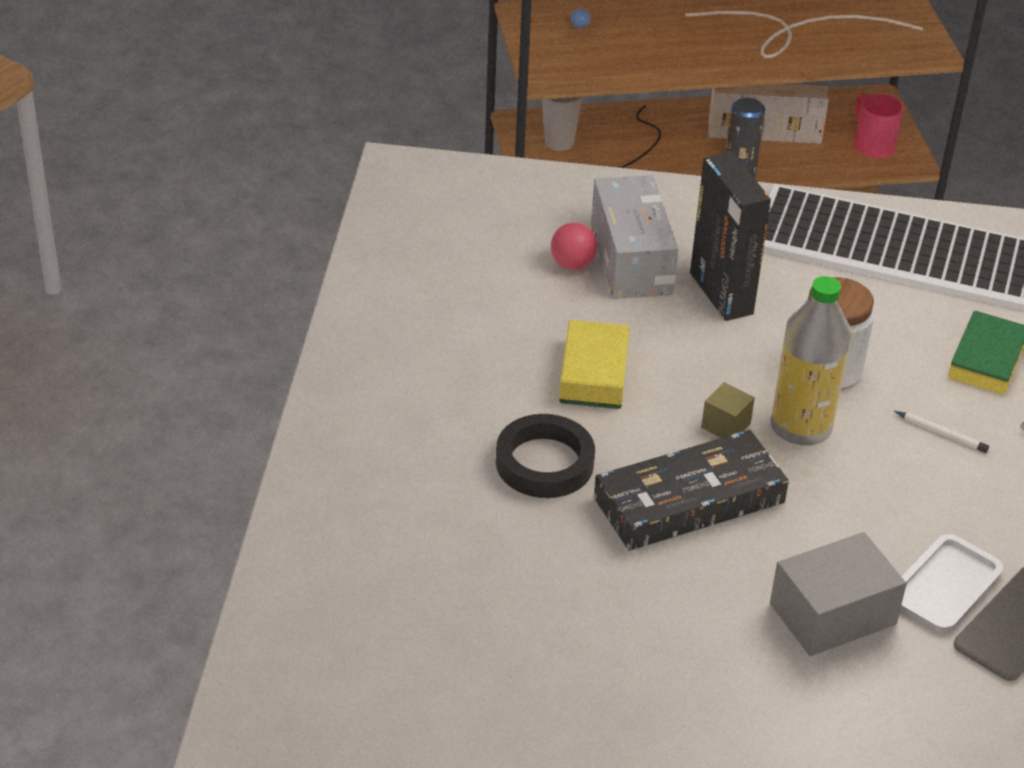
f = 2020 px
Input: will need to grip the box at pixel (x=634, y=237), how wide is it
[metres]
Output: Looks like 0.09 m.
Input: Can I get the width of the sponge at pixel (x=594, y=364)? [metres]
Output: I'd say 0.07 m.
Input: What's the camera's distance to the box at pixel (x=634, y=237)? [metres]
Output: About 2.38 m from the camera.
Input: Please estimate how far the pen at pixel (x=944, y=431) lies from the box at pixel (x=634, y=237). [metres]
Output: ~0.43 m
